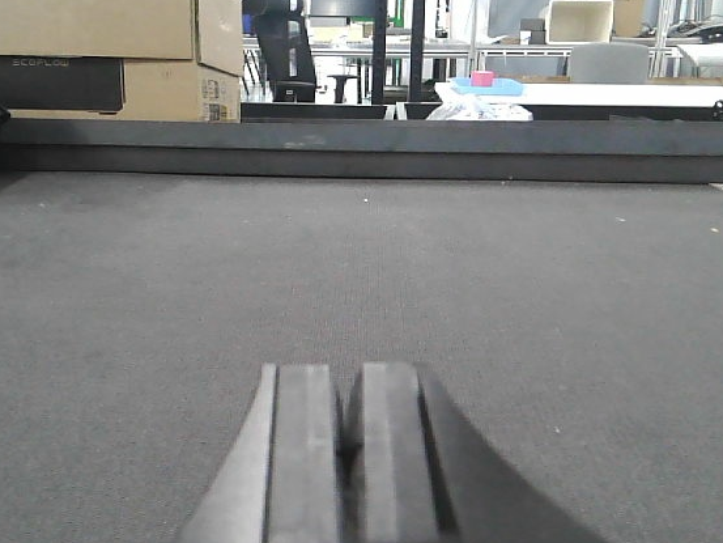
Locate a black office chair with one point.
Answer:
(281, 47)

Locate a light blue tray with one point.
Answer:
(506,87)

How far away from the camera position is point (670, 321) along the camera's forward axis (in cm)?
51.4

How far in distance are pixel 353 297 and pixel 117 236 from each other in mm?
293

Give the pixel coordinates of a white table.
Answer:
(605, 96)

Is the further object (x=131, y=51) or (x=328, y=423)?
(x=131, y=51)

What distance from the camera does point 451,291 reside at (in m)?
0.558

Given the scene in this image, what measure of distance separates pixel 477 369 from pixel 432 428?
1.169ft

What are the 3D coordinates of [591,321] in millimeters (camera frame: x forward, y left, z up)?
(512, -178, -38)

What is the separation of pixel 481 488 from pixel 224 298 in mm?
477

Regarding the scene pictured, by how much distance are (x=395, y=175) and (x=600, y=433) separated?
58.2 cm

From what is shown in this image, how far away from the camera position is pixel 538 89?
2.162 m

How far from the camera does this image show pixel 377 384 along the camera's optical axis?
10.3 cm

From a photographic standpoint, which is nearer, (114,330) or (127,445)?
(127,445)

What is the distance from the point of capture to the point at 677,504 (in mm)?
329

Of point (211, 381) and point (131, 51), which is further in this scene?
point (131, 51)

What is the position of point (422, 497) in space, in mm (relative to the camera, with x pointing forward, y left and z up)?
(80, -7, -27)

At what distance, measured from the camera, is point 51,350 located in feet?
1.503

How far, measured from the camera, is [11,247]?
0.644 metres

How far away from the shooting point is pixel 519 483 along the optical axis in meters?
0.083
